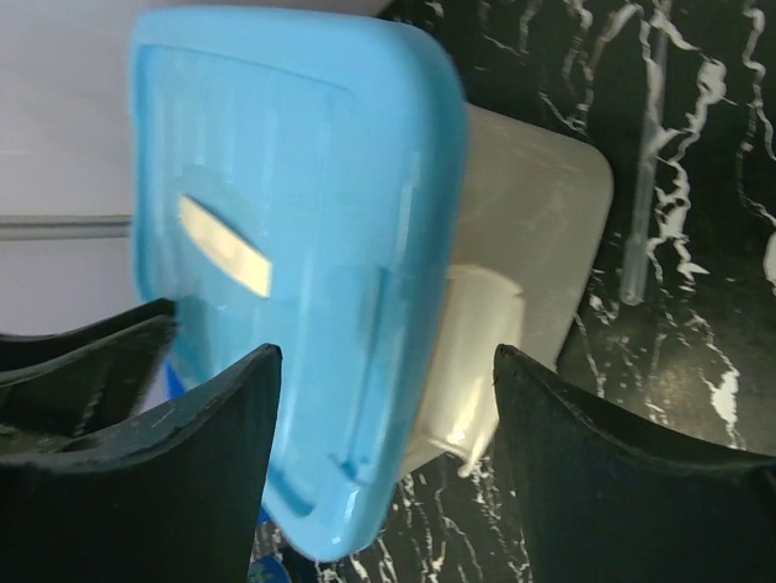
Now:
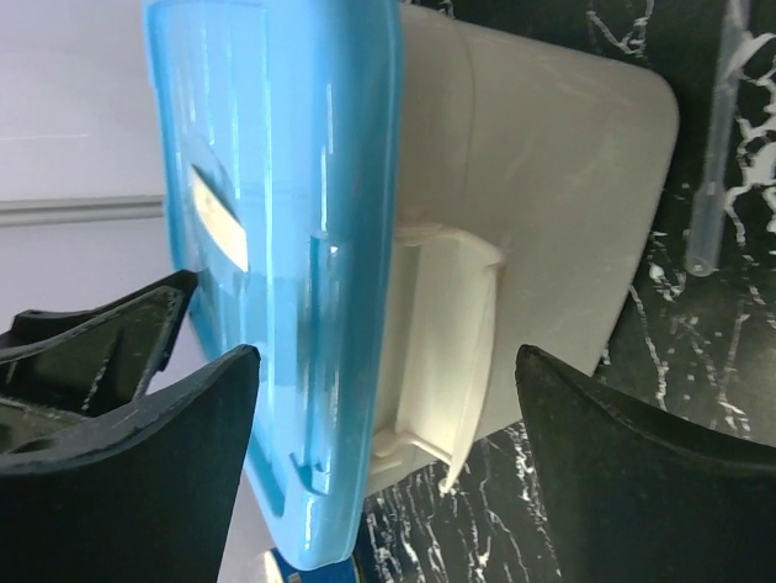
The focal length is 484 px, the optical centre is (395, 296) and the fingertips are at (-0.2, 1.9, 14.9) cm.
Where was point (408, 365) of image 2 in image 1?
[432, 375]
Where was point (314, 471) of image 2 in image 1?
[359, 465]
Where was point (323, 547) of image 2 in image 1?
[356, 536]
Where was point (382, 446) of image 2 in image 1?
[408, 443]
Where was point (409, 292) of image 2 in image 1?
[443, 315]
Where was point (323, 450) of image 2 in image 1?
[369, 445]
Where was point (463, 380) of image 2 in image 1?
[478, 386]
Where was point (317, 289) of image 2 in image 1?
[384, 311]
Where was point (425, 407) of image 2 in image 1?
[443, 410]
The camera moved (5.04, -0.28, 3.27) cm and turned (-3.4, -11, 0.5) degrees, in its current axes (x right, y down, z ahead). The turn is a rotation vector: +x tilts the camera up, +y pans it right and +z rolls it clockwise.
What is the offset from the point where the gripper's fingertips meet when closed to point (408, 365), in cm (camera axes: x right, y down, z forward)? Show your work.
In image 1: (432, 375)
Lens distortion: small
With the camera's turn undone = (432, 375) rotated by (3.4, 11, -0.5) degrees = (528, 347)
Shift in x = 528 − 408 = 120 px
Pixels from centre = 528 − 395 = 133 px
Depth = (focal length × move right − pixels from centre × move ahead) / shift = (484 × 5.04 − 133 × 3.27) / 120 = (2439.36 − 434.91) / 120 = 2004.45 / 120 = 16.7 cm
Right of the camera = (x − centre x) × depth / focal length = (408 − 395) × 16.7 / 484 = 0.4 cm
Down from the camera = (y − centre y) × depth / focal length = (365 − 296) × 16.7 / 484 = 2.4 cm
From the fingertips = (right, down, depth) − fingertips = (0.4, 2.4, 16.7) − (-0.2, 1.9, 14.9) = (0.6, 0.5, 1.8) cm
Would the fingertips close on that exact spot? maybe
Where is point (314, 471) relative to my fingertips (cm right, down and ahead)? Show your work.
In image 1: (359, 465)
Lens distortion: small
With the camera's turn undone = (359, 465) rotated by (3.4, 11, -0.5) degrees = (453, 434)
Shift in x = 453 − 314 = 139 px
Pixels from centre = 453 − 395 = 58 px
Depth = (focal length × move right − pixels from centre × move ahead) / shift = (484 × 5.04 − 58 × 3.27) / 139 = (2439.36 − 189.66) / 139 = 2249.7 / 139 = 16.2 cm
Right of the camera = (x − centre x) × depth / focal length = (314 − 395) × 16.2 / 484 = -2.7 cm
Down from the camera = (y − centre y) × depth / focal length = (471 − 296) × 16.2 / 484 = 5.9 cm
From the fingertips = (right, down, depth) − fingertips = (-2.7, 5.9, 16.2) − (-0.2, 1.9, 14.9) = (-2.5, 4.0, 1.3) cm
Would the fingertips close on that exact spot? no
